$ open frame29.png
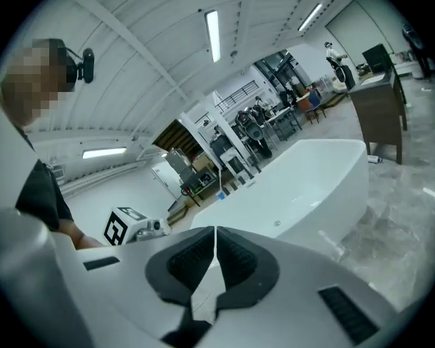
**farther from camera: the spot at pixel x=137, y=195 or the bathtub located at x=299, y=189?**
the spot at pixel x=137, y=195

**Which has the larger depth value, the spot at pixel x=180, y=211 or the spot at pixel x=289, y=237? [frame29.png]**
the spot at pixel x=180, y=211

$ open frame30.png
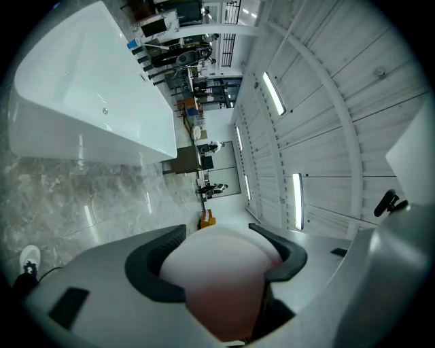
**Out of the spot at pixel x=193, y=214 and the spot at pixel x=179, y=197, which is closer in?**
the spot at pixel x=179, y=197

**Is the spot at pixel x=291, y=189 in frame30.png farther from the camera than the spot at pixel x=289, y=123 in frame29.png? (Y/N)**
N

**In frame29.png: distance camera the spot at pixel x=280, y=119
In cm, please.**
about 289 cm

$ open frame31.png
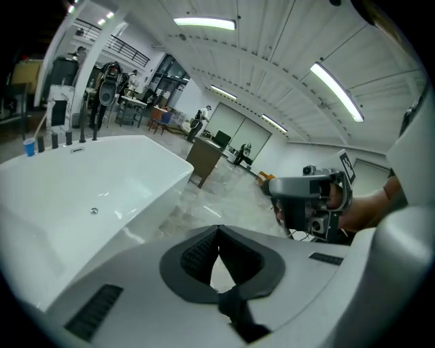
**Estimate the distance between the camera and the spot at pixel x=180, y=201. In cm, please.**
about 127 cm

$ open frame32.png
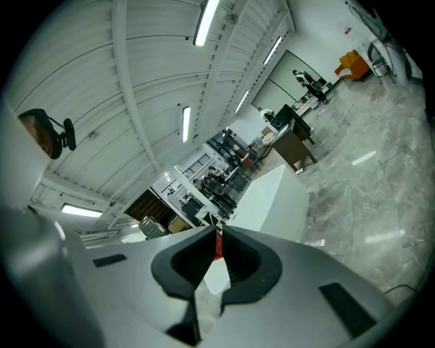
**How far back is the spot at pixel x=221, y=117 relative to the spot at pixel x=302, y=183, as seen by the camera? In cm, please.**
about 280 cm

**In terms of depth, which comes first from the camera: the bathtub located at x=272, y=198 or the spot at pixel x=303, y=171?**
the bathtub located at x=272, y=198

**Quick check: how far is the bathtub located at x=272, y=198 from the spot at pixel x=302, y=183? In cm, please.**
about 98 cm

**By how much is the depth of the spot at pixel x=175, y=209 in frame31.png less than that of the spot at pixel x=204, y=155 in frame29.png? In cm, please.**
212 cm

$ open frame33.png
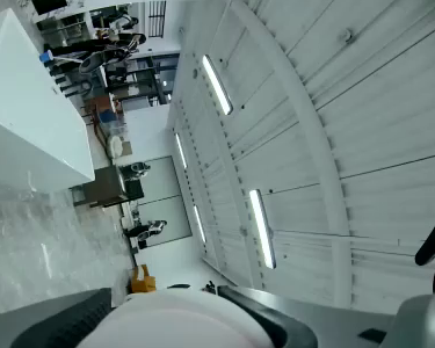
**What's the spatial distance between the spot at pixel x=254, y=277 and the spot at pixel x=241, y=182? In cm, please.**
about 189 cm

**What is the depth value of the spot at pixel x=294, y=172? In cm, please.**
about 228 cm

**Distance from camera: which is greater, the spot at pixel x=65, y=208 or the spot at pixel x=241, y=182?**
the spot at pixel x=241, y=182

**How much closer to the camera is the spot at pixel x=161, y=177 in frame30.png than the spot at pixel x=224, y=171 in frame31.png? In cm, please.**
154 cm

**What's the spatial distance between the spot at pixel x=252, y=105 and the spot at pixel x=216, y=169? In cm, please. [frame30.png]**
about 323 cm

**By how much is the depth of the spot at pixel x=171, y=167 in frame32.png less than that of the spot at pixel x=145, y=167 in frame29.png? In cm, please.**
65 cm

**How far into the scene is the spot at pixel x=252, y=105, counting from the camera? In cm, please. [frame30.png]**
about 326 cm

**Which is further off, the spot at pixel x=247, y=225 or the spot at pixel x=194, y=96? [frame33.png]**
the spot at pixel x=194, y=96

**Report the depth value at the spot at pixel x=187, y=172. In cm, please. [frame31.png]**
about 86 cm

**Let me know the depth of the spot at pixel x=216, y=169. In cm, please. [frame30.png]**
about 511 cm

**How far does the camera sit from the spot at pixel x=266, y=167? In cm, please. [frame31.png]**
about 474 cm

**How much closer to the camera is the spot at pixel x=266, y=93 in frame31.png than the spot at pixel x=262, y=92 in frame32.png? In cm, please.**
126 cm

